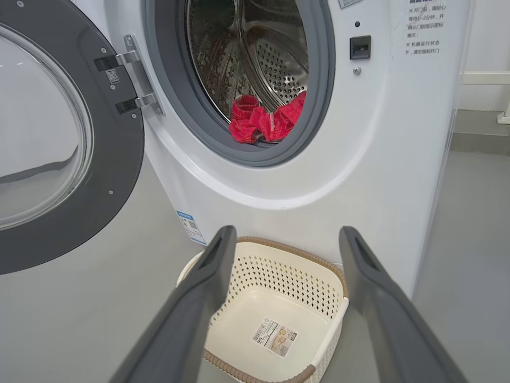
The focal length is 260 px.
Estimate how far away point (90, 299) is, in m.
0.689
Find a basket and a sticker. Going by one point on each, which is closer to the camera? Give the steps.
Basket: at (287, 293), depth ≈ 57.2 cm
Sticker: at (273, 336), depth ≈ 50.4 cm
Depths: 50.4 < 57.2
Closer to the camera: sticker
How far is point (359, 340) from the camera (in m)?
0.474
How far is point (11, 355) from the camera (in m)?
0.582
